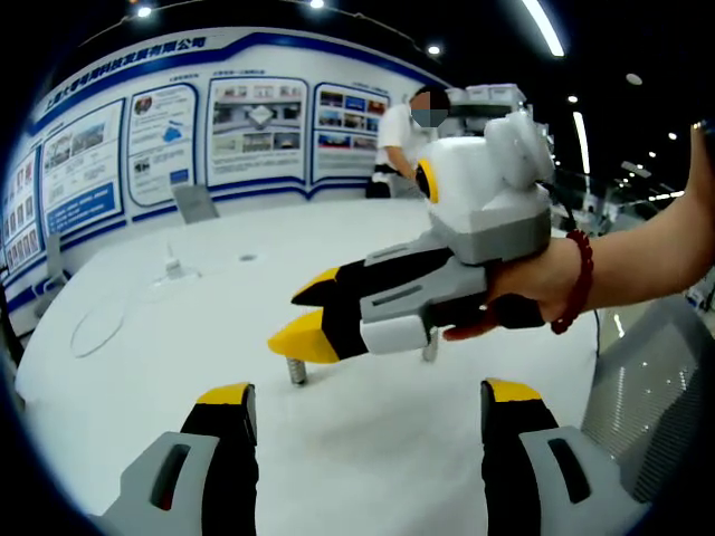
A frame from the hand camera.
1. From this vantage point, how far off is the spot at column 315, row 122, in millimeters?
1964 mm.
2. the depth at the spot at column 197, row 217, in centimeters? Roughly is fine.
115 cm.
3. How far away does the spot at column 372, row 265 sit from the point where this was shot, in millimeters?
171 mm.
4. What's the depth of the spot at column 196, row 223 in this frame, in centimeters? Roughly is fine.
81 cm.
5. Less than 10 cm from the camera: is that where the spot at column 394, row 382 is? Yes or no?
No.
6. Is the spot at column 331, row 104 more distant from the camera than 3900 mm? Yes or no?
No.
